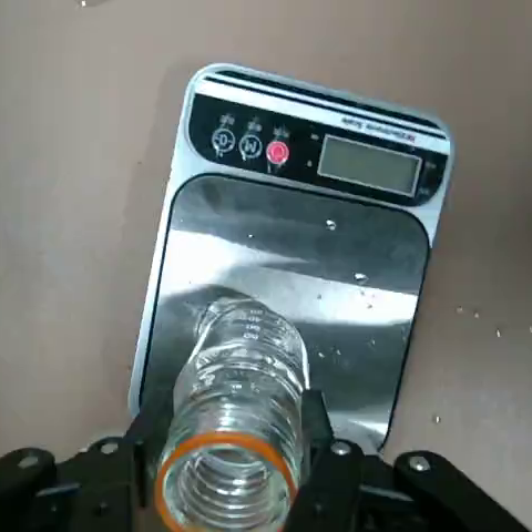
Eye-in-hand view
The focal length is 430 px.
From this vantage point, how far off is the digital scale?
About 234 mm.
